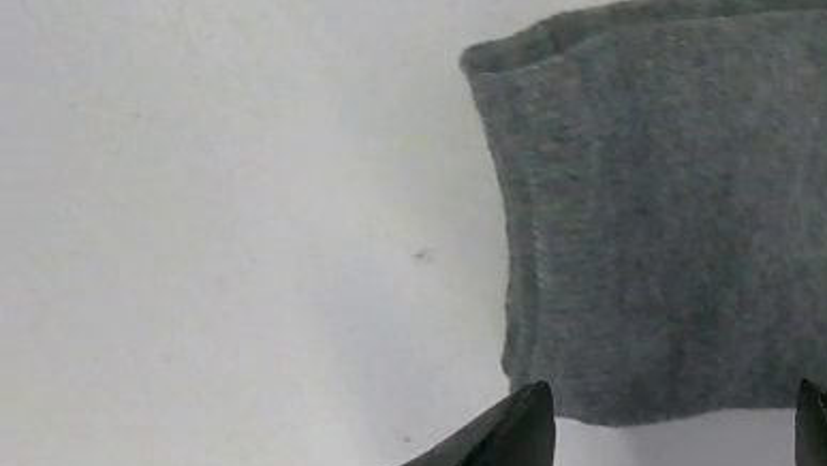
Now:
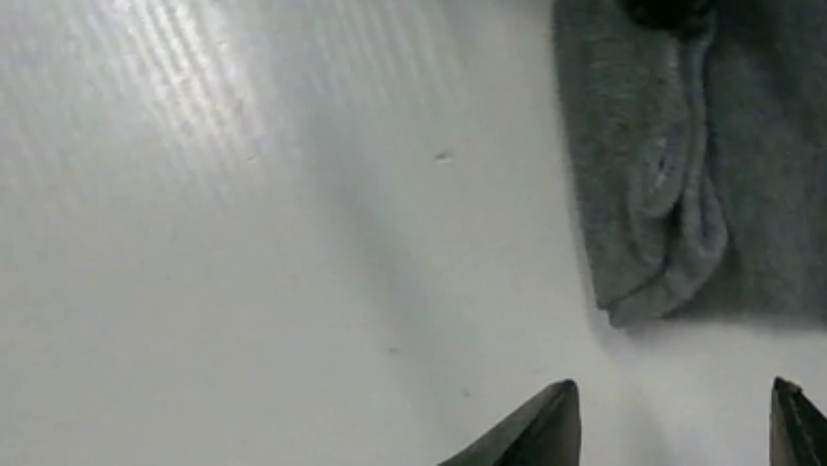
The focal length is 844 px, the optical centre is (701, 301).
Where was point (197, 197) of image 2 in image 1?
[177, 320]
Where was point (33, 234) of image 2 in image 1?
[31, 369]
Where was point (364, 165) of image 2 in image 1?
[339, 272]
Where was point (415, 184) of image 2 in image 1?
[398, 285]
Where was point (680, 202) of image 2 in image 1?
moved
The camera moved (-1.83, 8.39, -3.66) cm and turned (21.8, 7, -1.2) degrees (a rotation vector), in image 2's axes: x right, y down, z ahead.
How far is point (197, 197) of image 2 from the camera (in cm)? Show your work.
Same point in image 1: (177, 320)
Lens distortion: small
Corrected for the turn = (177, 320) rotated by (-21.8, -7, 1.2) degrees = (-40, 665)
Shift in y = 665 - 197 = 468 px
Pixels from centre = 665 - 301 = 364 px
Depth = (focal length · move down - pixels from centre · move ahead) / shift = (844 · 8.39 - 364 · (-3.66)) / 468 = (7081.16 - (-1332.24)) / 468 = 8413.4 / 468 = 18.0 cm
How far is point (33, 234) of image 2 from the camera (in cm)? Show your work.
Same point in image 1: (31, 369)
Lens distortion: too large to triangulate
Estimated depth ≈ 17.3 cm
